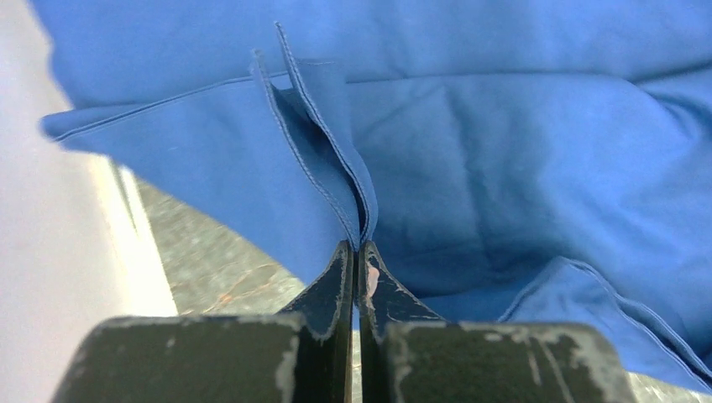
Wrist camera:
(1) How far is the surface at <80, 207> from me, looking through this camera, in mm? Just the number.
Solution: 348
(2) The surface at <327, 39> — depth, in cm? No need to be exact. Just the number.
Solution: 26
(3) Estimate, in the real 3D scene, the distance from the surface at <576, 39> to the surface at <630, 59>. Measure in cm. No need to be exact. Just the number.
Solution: 4
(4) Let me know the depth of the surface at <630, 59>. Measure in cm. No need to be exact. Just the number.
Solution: 24
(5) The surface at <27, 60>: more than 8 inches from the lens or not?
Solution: yes
